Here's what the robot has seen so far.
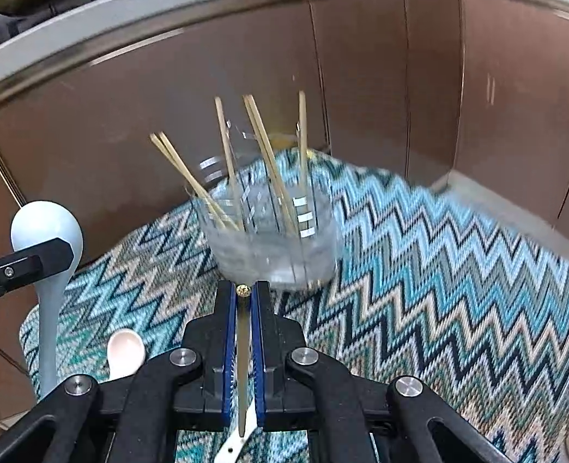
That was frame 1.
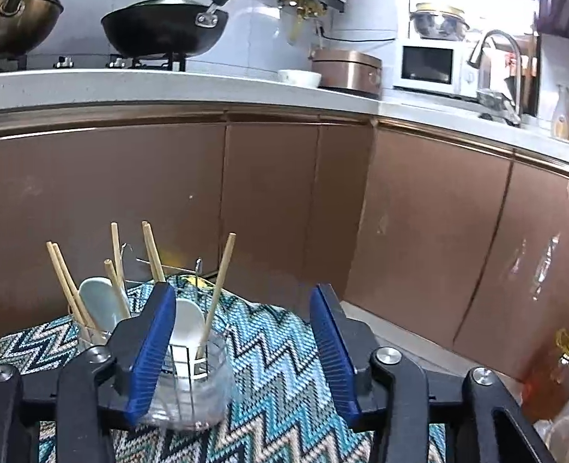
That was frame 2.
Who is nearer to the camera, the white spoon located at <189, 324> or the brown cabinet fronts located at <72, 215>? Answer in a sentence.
It's the white spoon.
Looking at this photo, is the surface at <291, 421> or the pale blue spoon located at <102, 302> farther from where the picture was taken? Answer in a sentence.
The farther one is the surface at <291, 421>.
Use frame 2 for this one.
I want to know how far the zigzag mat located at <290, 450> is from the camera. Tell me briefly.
Maybe 29.2 centimetres.
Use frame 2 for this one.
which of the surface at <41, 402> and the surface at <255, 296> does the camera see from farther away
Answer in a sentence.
The surface at <255, 296> is further away.
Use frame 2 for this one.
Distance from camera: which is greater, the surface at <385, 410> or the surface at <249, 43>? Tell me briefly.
the surface at <249, 43>
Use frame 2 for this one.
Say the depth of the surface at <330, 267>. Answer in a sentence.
That's 106.9 centimetres.
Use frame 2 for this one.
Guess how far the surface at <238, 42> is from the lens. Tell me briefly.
Approximately 116.9 centimetres.
